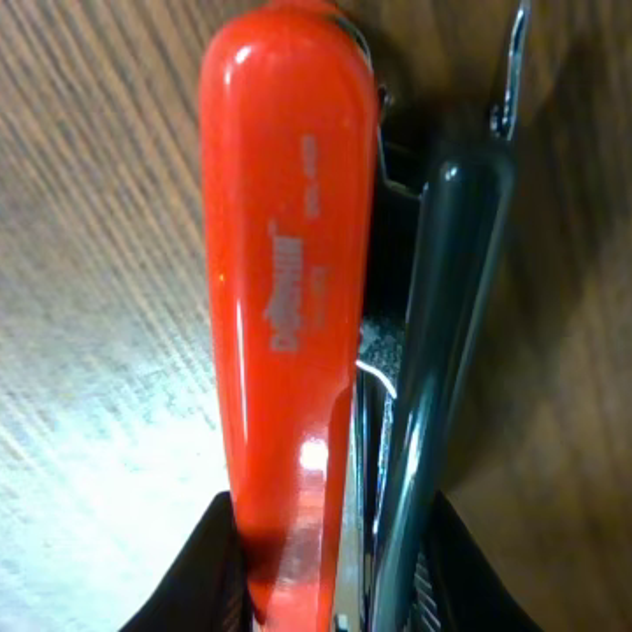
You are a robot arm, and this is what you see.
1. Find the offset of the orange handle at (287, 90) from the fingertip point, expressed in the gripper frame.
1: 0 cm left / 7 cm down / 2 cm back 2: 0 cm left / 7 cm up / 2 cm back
2: 0 cm left / 7 cm up / 2 cm back
